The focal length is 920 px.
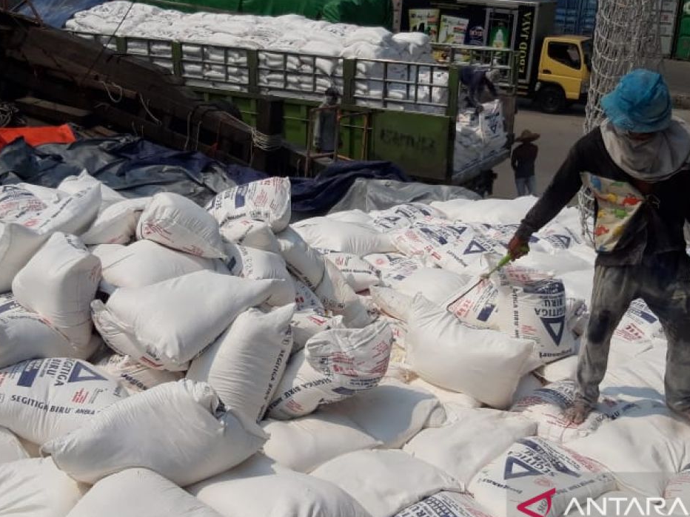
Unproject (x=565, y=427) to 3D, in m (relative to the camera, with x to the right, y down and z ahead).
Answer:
(0.81, 0.62, 3.42)

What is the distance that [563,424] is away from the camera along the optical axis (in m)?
3.44

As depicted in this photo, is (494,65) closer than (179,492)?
No

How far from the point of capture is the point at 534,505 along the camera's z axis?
2897 mm

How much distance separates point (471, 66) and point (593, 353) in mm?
6750

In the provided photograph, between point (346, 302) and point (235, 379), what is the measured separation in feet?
3.99

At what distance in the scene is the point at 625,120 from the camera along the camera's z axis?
3.10 metres

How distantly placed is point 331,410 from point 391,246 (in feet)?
6.79

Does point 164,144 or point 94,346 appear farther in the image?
point 164,144

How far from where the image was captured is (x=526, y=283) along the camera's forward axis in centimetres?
389

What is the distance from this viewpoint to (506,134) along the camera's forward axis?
9888 millimetres

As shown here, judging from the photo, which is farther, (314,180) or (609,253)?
(314,180)

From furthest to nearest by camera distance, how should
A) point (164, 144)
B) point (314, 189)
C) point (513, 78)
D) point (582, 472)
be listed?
point (513, 78)
point (164, 144)
point (314, 189)
point (582, 472)

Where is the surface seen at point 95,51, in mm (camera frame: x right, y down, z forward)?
(-2263, -1877, 8291)

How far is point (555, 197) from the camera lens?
11.3ft

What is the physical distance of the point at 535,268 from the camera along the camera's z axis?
4.95 m

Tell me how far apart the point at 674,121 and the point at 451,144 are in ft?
17.2

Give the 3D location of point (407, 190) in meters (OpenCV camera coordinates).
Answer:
(0.46, -0.50, 6.76)

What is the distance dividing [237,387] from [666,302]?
5.21 ft

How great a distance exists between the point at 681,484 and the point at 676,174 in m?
1.06

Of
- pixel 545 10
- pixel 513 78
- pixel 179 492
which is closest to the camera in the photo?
pixel 179 492

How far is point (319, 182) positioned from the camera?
6.93 meters

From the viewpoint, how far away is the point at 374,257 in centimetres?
513
